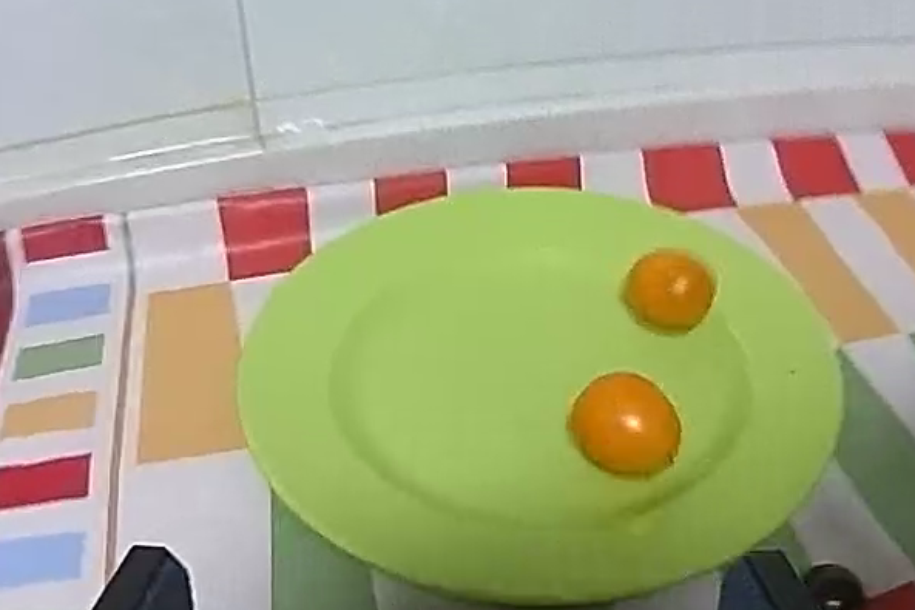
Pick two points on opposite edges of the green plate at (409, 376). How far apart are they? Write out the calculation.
Actual size ≈ 21.4 cm
Opposite edges: (238, 396), (840, 396)
Apparent size = 840 − 238 = 602 px
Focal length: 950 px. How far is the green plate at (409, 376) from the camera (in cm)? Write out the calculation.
Depth = focal length × actual size ÷ apparent size = 950 × 21.4 ÷ 602 = 33.8 cm
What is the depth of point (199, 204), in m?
0.423
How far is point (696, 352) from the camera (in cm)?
35.5
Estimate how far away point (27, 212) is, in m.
0.407
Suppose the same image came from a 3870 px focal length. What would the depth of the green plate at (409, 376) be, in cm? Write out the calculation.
Depth = focal length × actual size ÷ apparent size = 3870 × 21.4 ÷ 602 = 137.6 cm
